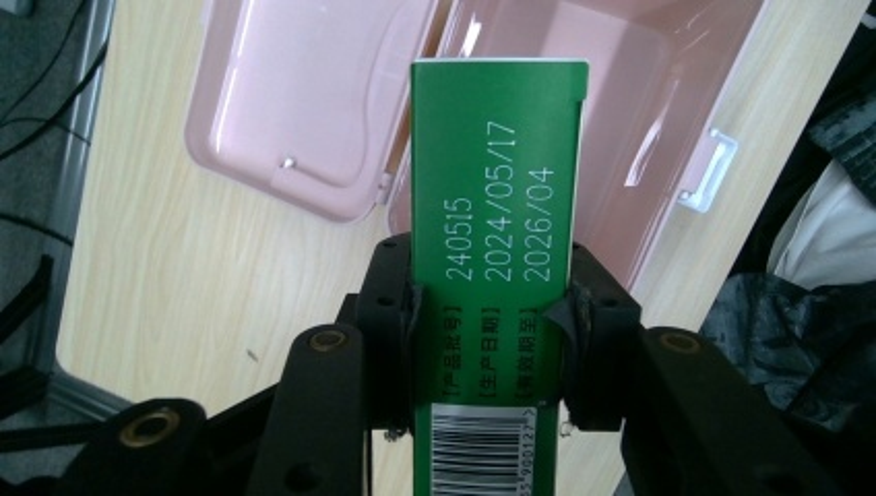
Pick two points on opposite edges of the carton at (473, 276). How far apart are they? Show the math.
Actual size ~ 3.0 cm
Opposite edges: (412, 276), (571, 277)
Apparent size = sqrt((571 - 412)**2 + (277 - 276)**2) = 159 px
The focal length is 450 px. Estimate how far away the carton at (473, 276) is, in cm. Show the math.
Depth = focal length * actual size / apparent size = 450 * 3.0 / 159 = 8.5 cm
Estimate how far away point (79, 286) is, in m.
0.472
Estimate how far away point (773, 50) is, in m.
0.340
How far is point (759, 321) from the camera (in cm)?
41.3
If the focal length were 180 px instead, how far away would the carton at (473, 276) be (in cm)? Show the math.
Depth = focal length * actual size / apparent size = 180 * 3.0 / 159 = 3.4 cm
